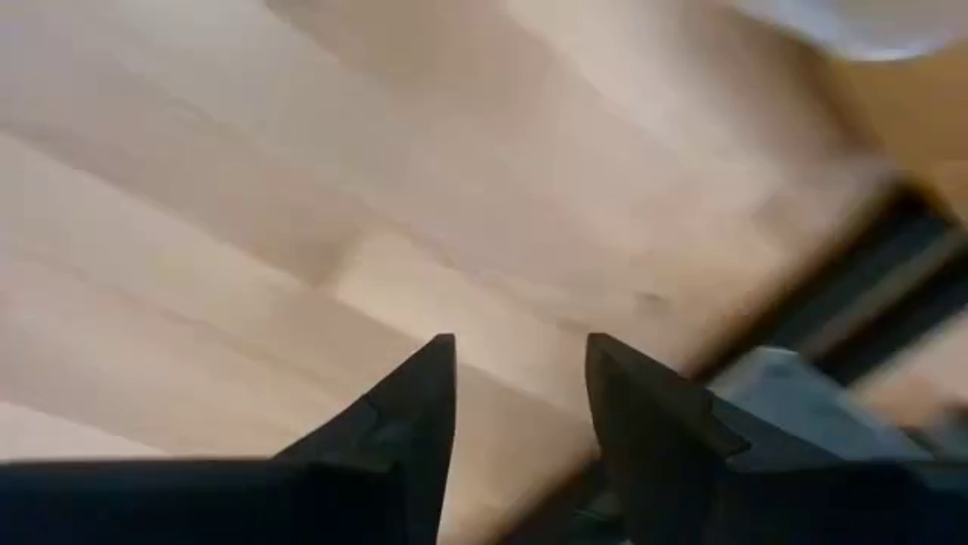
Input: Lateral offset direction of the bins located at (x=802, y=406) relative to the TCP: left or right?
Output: Right.
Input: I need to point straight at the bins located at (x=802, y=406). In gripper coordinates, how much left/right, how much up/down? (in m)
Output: 0.160 metres right / 0.105 metres down.
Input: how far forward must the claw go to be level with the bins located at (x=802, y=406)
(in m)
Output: 0.128 metres.
